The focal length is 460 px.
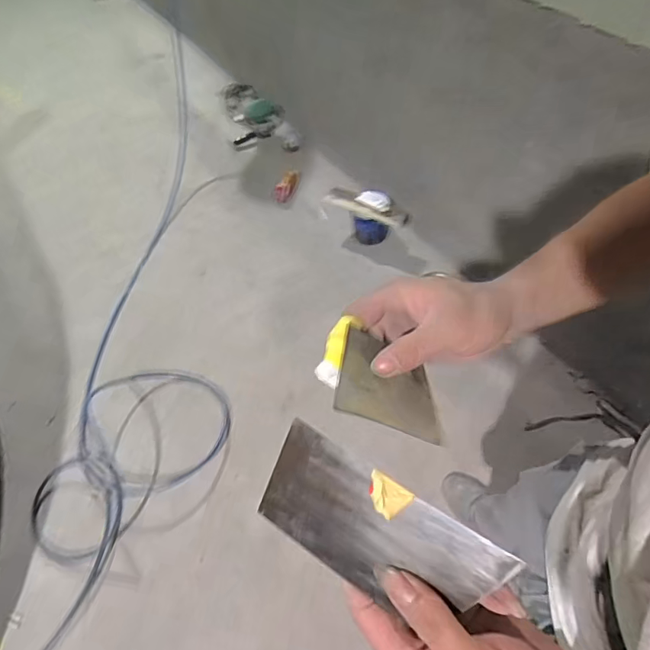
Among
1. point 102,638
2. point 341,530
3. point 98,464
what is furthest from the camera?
point 98,464

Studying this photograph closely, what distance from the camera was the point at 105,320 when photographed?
1805 millimetres

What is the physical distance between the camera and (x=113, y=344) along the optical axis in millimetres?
1510

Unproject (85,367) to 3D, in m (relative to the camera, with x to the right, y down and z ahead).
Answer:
(-0.870, 0.152, 1.658)

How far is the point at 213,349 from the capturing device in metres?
1.606

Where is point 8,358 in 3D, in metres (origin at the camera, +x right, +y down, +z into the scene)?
(-1.073, 0.111, 1.544)

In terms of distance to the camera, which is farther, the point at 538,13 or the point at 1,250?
the point at 1,250

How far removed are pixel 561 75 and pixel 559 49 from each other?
0.213ft

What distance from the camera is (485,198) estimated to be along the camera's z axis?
1518mm

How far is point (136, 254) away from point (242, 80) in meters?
1.221

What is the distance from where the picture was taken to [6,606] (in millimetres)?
1207

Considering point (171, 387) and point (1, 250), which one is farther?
point (1, 250)

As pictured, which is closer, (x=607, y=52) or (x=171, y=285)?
(x=607, y=52)

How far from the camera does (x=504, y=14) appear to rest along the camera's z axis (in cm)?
108.6

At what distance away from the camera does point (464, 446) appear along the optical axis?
4.719 feet

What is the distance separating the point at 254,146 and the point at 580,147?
4.915ft

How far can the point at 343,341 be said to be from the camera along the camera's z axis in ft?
1.067

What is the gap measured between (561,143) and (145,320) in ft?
4.629

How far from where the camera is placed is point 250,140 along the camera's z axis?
7.342ft

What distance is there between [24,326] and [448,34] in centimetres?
166.5

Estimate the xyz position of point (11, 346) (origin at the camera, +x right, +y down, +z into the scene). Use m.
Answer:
(-1.077, 0.074, 1.568)

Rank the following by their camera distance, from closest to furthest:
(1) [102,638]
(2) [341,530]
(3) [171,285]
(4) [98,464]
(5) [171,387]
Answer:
(2) [341,530], (1) [102,638], (4) [98,464], (5) [171,387], (3) [171,285]

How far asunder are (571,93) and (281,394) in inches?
46.39
